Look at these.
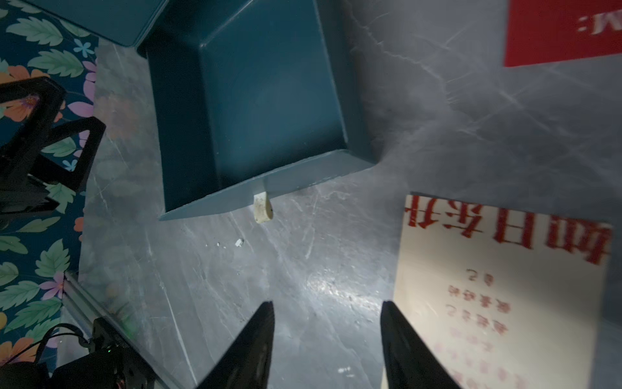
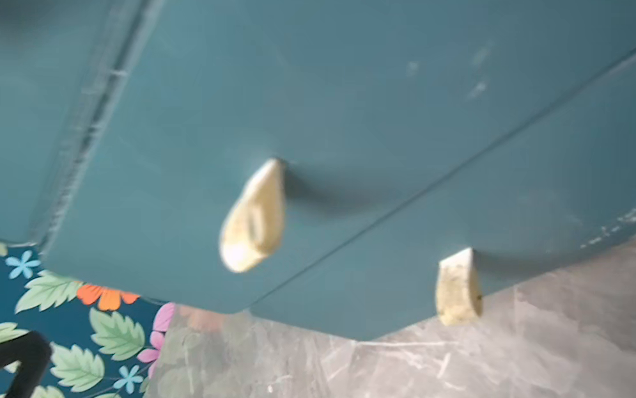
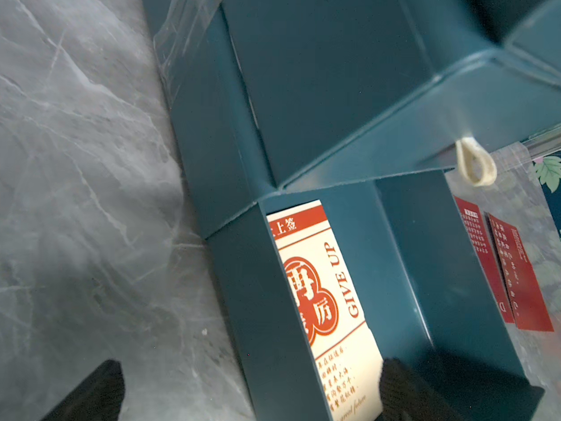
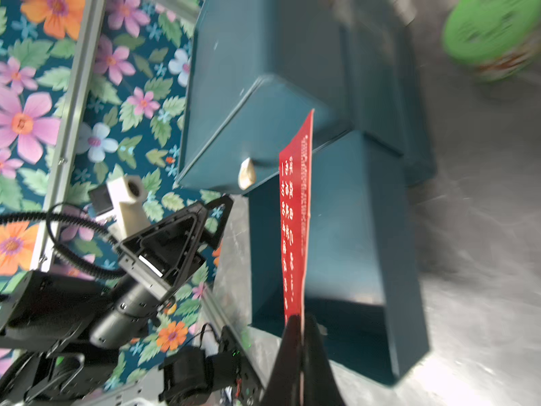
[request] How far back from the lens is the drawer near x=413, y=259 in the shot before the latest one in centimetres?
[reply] 27.0 cm
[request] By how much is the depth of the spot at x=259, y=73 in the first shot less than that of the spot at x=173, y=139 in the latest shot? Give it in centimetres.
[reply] 48.1 cm
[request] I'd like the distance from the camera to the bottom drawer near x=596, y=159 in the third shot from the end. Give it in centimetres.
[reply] 10.1 cm
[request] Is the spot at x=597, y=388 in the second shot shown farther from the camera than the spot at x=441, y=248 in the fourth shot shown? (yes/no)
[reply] no
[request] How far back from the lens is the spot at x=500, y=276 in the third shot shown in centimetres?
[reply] 40.7 cm
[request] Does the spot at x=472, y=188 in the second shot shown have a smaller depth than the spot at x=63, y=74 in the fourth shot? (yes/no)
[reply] yes
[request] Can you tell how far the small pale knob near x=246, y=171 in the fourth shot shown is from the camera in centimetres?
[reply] 20.4 cm
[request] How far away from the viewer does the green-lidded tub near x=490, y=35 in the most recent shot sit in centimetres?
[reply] 17.3 cm
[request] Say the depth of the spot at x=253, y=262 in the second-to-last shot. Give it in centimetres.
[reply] 14.0 cm
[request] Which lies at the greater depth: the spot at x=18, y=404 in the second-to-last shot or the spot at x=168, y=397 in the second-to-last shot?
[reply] the spot at x=168, y=397 in the second-to-last shot
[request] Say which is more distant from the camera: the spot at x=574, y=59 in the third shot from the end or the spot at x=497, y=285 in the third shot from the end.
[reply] the spot at x=497, y=285 in the third shot from the end
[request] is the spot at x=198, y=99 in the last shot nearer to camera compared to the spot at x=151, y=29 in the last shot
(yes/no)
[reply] yes
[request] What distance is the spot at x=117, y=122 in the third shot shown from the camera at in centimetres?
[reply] 16.8 cm
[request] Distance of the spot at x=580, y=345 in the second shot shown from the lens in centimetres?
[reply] 13.5 cm
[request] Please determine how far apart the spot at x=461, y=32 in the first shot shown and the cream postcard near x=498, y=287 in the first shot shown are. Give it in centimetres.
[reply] 15.1 cm
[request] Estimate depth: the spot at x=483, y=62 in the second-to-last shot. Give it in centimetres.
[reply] 6.8 cm
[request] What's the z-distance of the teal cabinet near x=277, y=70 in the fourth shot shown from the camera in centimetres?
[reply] 12.1 cm
